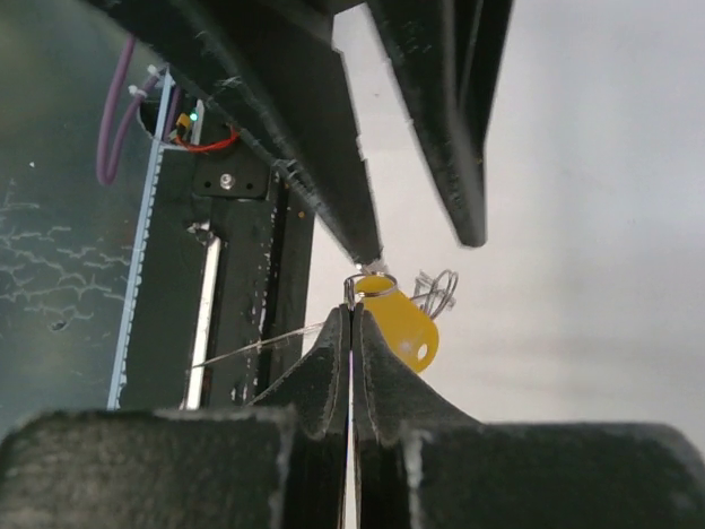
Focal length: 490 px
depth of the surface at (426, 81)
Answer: 10.2 cm
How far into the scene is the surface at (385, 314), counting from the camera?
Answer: 15.4 cm
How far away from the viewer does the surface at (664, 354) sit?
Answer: 41.2 cm
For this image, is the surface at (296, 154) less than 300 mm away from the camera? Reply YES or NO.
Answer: YES
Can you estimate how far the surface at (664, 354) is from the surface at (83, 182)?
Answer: 55.2 cm
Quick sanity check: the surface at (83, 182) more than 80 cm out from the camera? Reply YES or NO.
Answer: NO
